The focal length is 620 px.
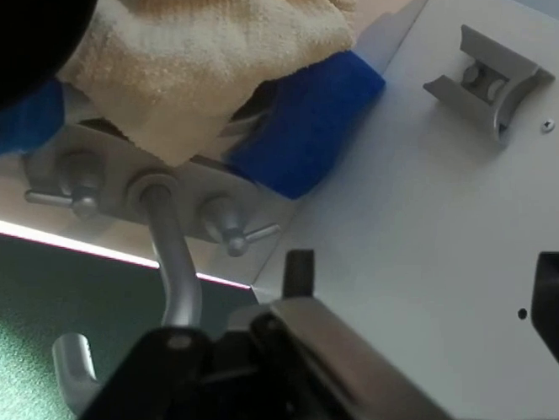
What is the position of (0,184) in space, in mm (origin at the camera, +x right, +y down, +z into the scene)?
(-164, -15, 374)

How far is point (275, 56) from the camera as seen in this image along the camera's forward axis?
331 millimetres

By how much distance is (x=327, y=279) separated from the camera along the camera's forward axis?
0.434 m

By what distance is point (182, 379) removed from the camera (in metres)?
0.100

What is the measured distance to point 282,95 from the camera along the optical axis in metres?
0.403

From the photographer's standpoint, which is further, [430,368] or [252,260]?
[252,260]

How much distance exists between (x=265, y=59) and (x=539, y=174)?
0.156 metres

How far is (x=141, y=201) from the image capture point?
1.297ft

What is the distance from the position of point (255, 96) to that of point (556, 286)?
0.886 feet

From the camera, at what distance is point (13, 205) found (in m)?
0.383

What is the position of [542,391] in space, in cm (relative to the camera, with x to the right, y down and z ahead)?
(12.2, 8.4, 28.2)

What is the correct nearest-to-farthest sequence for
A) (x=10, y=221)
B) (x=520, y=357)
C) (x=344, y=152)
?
1. (x=520, y=357)
2. (x=10, y=221)
3. (x=344, y=152)

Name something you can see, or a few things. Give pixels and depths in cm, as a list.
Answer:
- towel (212, 19): 32.5 cm

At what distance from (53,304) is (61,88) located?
0.302 meters

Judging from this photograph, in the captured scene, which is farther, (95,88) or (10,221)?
(10,221)

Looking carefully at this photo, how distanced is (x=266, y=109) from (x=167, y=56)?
0.109m

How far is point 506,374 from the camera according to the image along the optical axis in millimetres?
300

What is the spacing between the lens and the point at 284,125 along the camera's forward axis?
0.409 m
